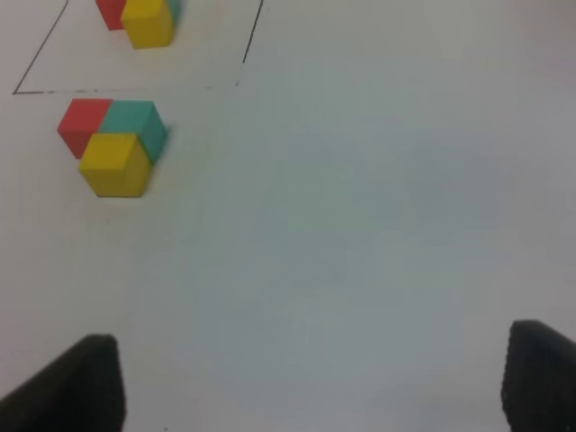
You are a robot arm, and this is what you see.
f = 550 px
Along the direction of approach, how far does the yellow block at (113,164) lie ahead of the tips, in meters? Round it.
0.30

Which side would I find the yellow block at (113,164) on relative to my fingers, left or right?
left

